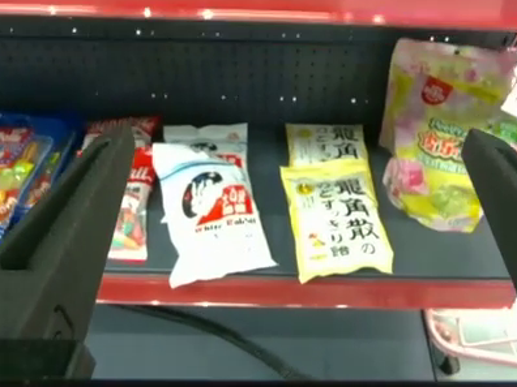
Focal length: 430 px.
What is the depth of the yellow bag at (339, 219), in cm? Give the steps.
Physical size ≈ 11.4 cm
Endpoints: (293, 227), (378, 213)
Size in the image = sqrt((378 - 293)^2 + (227 - 213)^2) = 86 px
Distance from the camera = focal length * physical size / size in the image = 430 * 11.4 / 86 = 57.0 cm
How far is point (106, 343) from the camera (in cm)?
81.3
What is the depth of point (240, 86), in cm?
65.1
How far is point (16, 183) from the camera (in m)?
0.59
